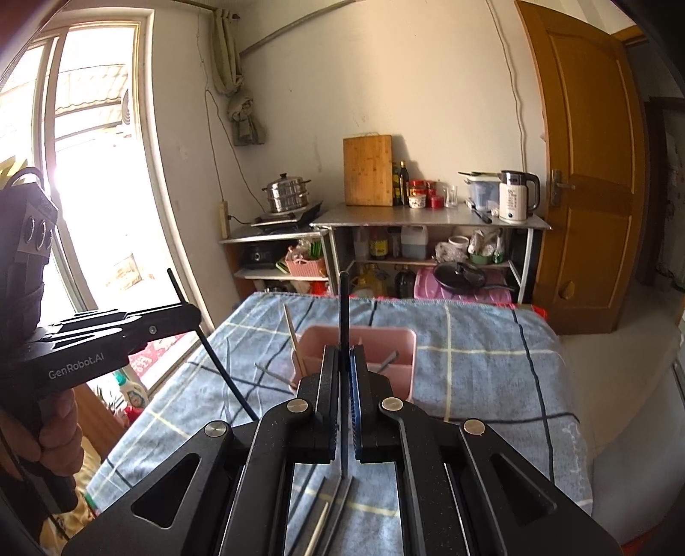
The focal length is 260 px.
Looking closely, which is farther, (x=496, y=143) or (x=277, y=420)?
(x=496, y=143)

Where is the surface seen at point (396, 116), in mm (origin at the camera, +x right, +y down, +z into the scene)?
(332, -1022, 1308)

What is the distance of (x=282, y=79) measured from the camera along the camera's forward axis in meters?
1.348

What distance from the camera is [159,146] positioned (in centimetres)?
100.6

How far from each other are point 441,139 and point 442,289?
88.4 cm

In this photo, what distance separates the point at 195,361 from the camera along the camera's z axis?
51.7cm

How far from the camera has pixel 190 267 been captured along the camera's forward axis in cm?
135.3

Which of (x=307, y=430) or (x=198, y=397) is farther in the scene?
(x=198, y=397)

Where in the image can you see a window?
(86, 171)

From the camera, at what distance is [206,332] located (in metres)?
1.580

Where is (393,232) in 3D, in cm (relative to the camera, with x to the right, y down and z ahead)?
(31.9, -33.6, 155.7)

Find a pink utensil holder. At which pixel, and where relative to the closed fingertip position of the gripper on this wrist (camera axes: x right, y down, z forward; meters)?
[400,338], offset (0.076, 0.029, 0.198)

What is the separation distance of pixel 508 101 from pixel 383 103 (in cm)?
77.3

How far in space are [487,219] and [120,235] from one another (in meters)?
3.813

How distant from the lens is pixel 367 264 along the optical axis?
5.628 ft

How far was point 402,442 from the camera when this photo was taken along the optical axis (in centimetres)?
6.2

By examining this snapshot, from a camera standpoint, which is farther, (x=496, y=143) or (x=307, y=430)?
(x=496, y=143)

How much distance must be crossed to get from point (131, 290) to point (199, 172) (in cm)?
295.3

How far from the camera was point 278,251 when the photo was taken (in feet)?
5.268
